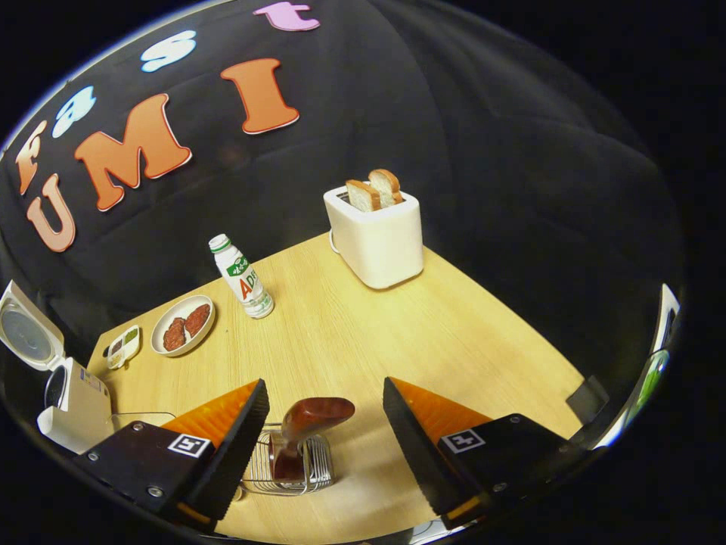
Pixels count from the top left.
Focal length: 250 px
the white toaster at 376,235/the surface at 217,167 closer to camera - the white toaster at 376,235
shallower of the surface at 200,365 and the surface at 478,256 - the surface at 200,365
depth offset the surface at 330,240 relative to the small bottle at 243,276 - 10.0 inches
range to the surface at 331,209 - 17.2 inches
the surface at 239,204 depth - 23.8 inches
